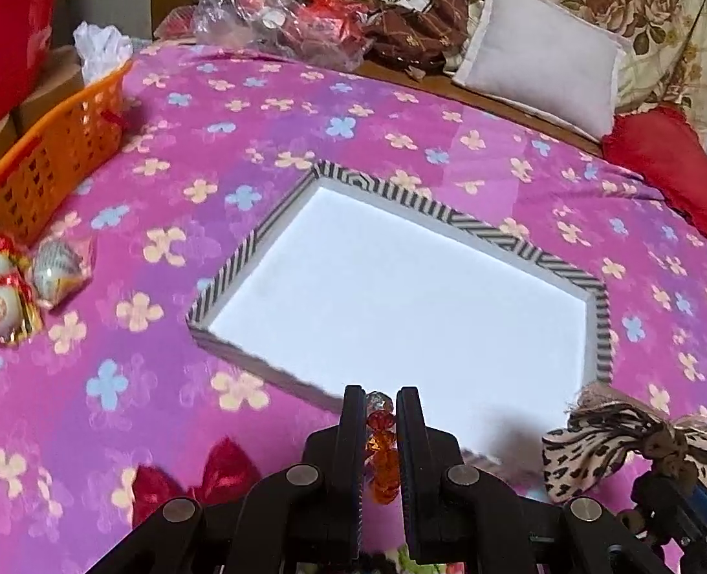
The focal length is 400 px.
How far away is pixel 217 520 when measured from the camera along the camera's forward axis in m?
0.067

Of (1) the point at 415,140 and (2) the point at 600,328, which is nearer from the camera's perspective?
(2) the point at 600,328

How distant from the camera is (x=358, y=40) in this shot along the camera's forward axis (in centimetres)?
75.4

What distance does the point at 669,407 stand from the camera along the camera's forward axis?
31.3 cm

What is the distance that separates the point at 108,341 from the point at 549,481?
0.334 m

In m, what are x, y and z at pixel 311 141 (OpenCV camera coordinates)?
(-0.056, -0.189, 0.492)

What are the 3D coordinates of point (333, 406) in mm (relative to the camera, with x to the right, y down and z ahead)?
(-14, 81, 263)

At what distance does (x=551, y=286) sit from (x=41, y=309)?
0.511 m

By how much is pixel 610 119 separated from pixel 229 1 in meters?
0.899

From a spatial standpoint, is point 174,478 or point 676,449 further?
point 174,478

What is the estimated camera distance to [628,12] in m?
0.660

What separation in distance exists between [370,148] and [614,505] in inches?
19.16

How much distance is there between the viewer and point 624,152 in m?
0.691

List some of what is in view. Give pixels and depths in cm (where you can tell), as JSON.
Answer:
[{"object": "orange basket", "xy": [60, 155], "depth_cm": 33.8}, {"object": "orange bead bracelet", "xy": [380, 454]}, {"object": "bow", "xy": [581, 449], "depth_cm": 17.3}, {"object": "red cushion", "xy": [680, 173], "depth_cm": 61.0}]

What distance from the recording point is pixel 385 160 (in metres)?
0.489

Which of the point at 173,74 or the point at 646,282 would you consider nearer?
the point at 646,282

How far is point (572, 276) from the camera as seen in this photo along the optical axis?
368 mm

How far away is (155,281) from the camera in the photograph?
32.7 centimetres
